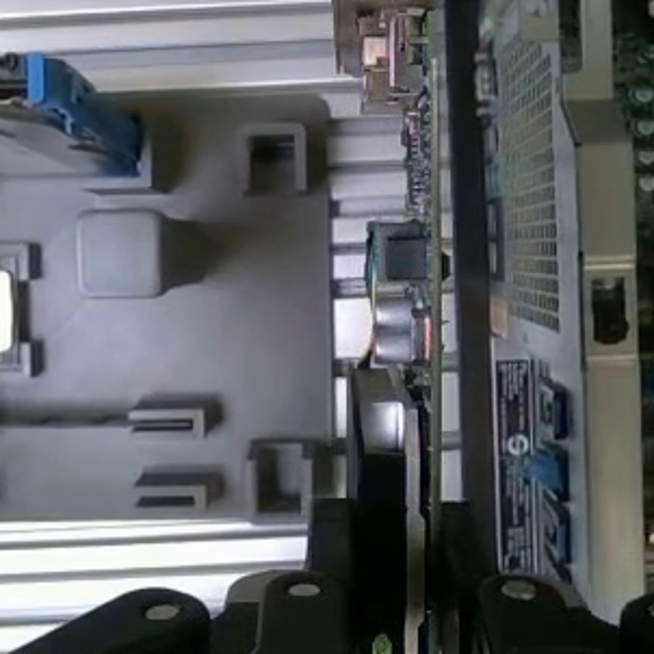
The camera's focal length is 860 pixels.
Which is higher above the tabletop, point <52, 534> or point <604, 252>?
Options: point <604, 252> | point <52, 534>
point <604, 252>
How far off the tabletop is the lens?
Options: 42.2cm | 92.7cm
42.2cm
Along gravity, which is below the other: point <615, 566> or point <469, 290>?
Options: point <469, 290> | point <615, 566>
point <469, 290>
